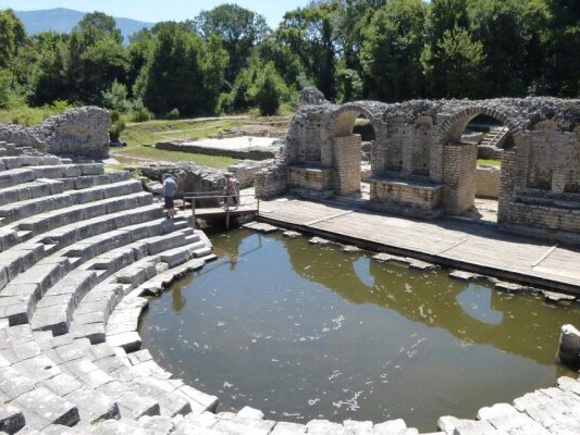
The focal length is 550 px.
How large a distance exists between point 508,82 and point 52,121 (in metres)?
23.4

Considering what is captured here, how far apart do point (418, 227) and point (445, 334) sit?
18.0 feet

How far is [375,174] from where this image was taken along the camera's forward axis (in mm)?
17003

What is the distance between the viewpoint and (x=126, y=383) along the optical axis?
723 cm

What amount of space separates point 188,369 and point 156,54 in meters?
34.8

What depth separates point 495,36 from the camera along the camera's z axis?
1210 inches

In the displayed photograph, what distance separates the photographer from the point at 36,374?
6.31m

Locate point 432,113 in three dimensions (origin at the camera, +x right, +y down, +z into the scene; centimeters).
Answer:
(405, -296, 1553)

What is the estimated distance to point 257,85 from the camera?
134 feet

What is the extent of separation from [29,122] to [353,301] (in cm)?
1654

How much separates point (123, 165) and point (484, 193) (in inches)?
468

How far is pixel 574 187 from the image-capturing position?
13517 mm

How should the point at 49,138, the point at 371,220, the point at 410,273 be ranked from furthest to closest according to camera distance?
1. the point at 49,138
2. the point at 371,220
3. the point at 410,273

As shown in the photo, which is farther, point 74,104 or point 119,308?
point 74,104

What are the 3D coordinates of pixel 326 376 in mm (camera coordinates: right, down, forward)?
(552, 2369, 8180)

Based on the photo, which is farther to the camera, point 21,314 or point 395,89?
point 395,89

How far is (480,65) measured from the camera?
29.5m

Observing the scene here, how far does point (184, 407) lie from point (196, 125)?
30.5m

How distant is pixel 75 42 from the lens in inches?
1545

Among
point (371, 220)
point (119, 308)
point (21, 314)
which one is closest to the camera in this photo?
point (21, 314)

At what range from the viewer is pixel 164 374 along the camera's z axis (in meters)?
8.02

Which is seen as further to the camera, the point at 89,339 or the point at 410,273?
the point at 410,273

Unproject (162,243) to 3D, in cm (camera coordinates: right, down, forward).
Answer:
(-297, 60, 1302)
